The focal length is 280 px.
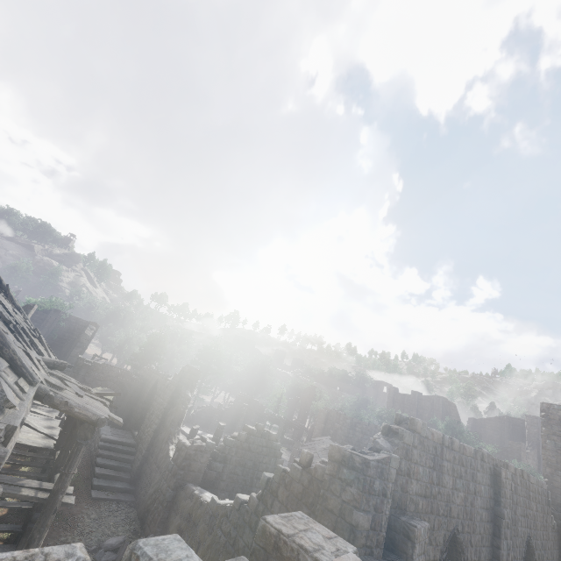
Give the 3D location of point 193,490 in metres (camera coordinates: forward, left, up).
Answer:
(12.45, 3.87, -9.31)

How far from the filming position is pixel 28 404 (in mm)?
8211

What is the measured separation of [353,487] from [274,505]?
3424 mm

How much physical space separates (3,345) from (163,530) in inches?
417

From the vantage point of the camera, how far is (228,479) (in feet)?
49.5

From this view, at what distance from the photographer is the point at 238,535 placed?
9453 mm

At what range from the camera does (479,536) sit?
35.3ft

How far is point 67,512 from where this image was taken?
13062 millimetres

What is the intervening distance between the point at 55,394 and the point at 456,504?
14525 mm

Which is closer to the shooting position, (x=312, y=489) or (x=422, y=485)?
(x=312, y=489)

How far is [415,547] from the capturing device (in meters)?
7.22

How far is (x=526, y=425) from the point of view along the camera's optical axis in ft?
126

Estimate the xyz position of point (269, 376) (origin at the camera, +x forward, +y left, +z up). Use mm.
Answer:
(57844, 2260, -19793)

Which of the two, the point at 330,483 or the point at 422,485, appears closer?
the point at 330,483

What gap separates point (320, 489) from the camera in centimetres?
796

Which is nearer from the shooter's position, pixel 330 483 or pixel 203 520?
pixel 330 483

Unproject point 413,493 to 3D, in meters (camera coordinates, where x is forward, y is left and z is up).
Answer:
(8.52, -4.04, -6.49)

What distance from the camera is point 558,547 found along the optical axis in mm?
16078

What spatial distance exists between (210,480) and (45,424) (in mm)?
9303

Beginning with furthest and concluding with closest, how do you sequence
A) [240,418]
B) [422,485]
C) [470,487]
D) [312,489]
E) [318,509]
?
1. [240,418]
2. [470,487]
3. [422,485]
4. [312,489]
5. [318,509]

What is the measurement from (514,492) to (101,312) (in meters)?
76.7

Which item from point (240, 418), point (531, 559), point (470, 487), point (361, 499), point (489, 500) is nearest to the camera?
point (361, 499)

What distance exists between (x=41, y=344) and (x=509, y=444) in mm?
48885
